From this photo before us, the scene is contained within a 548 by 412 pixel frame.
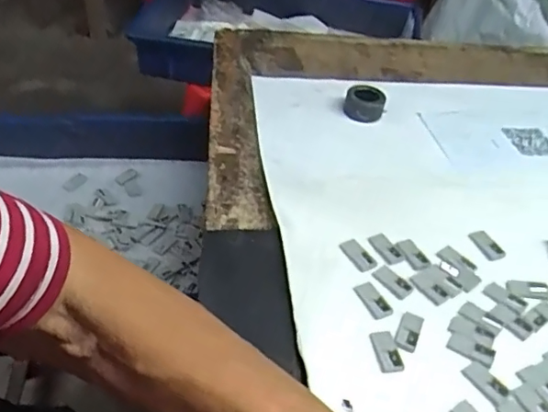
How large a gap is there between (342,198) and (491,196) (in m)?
0.128

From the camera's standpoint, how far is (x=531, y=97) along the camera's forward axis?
0.590 metres

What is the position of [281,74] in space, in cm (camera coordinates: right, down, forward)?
(0.8, -14.2, 59.5)

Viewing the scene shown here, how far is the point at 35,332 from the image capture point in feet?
0.818

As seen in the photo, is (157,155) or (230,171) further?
(157,155)

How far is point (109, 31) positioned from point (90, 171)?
212.0cm

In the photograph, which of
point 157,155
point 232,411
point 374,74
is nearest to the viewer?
point 232,411

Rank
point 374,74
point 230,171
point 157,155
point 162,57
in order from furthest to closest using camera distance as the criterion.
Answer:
point 162,57 → point 157,155 → point 374,74 → point 230,171

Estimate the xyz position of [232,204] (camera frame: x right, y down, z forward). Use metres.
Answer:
(-0.033, -0.001, 0.434)

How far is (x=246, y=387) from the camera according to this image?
241mm

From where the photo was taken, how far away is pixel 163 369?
0.241 m

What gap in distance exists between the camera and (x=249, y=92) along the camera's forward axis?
59.0cm

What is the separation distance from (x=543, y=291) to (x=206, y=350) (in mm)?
256

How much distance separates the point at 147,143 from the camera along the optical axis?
0.724 meters

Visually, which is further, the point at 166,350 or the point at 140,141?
the point at 140,141

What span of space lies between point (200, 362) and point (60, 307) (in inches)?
2.71

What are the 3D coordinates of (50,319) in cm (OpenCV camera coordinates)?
(-10.1, 5.1, 25.0)

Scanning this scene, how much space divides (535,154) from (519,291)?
0.180 meters

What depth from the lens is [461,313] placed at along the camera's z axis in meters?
0.365

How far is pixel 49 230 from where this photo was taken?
0.812 ft

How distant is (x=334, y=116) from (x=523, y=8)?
0.506 m

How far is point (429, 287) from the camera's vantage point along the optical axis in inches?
14.91

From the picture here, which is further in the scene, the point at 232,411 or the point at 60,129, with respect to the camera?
the point at 60,129
